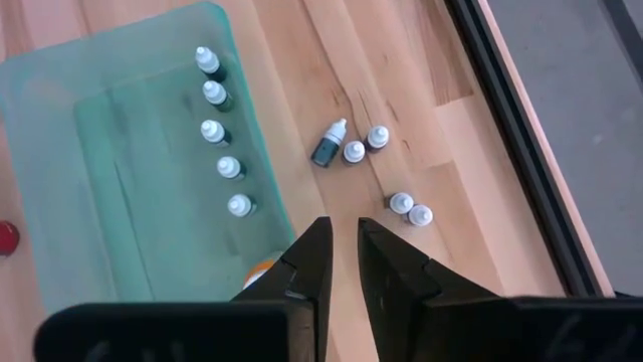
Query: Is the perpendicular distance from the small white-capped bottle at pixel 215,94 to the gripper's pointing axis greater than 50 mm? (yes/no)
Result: yes
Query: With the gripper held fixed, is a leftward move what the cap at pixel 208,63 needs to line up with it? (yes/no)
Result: no
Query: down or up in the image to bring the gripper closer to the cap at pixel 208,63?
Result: up
